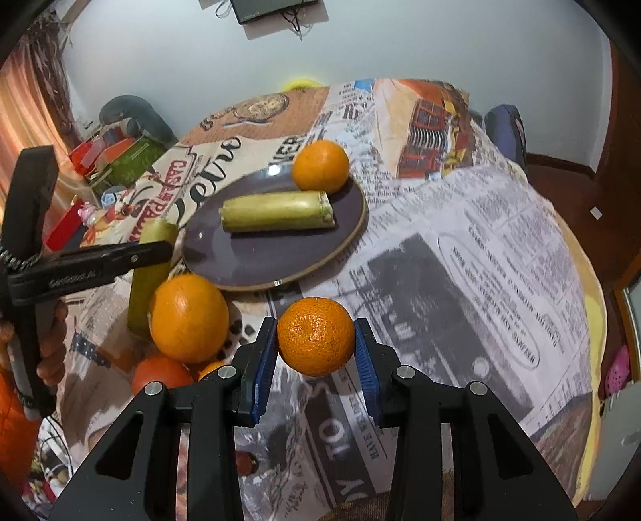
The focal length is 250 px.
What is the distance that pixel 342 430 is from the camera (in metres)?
0.128

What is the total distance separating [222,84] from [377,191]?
1.345m

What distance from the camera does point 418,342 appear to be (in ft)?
0.487

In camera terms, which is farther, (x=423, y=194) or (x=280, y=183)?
(x=280, y=183)

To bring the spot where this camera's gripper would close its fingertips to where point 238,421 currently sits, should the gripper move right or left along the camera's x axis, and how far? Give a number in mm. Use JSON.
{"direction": "left", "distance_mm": 24}

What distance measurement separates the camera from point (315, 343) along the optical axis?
9.8cm

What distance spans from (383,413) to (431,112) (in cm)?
43.7

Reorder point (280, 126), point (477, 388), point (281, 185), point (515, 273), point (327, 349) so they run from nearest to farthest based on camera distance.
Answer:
point (477, 388) → point (327, 349) → point (515, 273) → point (281, 185) → point (280, 126)

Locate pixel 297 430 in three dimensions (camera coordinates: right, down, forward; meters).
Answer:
(-0.010, 0.104, 0.131)

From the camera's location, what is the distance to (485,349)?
0.425 feet

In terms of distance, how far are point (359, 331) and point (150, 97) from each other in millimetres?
1803

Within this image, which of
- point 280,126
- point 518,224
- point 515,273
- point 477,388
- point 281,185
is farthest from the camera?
point 280,126

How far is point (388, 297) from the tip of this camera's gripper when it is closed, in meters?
0.073

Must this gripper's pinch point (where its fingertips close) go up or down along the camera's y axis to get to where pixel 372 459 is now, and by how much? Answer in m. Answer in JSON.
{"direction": "down", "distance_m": 0.079}

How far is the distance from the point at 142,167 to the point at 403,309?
165.2 cm

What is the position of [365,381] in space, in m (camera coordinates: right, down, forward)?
(0.020, 0.043, 0.084)

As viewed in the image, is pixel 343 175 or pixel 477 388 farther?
pixel 343 175

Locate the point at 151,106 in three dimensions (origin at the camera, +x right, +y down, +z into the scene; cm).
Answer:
(-102.2, -100.3, 107.4)

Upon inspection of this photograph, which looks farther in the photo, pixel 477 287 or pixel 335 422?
pixel 477 287

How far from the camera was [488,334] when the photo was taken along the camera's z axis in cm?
13.5

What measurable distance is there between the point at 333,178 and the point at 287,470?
247 millimetres

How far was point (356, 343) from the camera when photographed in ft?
0.340

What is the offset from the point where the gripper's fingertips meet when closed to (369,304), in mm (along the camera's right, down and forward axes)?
(41, -8, 47)

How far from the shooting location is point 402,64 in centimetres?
85.1

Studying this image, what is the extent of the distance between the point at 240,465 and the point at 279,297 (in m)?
0.129

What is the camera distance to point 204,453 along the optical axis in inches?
1.69

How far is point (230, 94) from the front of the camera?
42.90 inches
